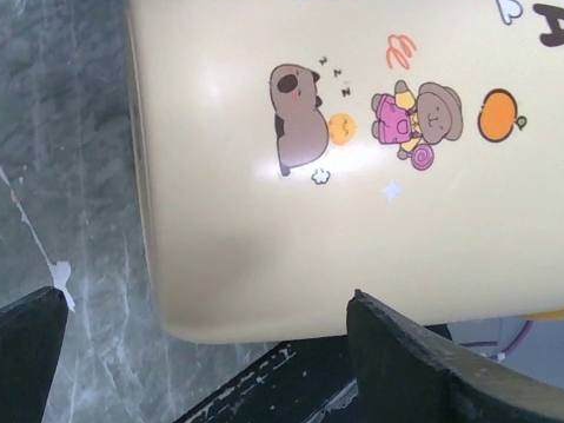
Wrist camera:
Camera-to-point at x=443, y=97 range? Give it in cm. It's 20.1 centimetres away.
Camera-to-point at x=126, y=372 range? Give it in cm. It's 33.0 centimetres away.
Camera-to-point at x=263, y=302 range? Give it in cm. It's 20.8 centimetres away.
Camera-to-point at x=298, y=64 range? Give it in cm. It's 18.7 centimetres away.
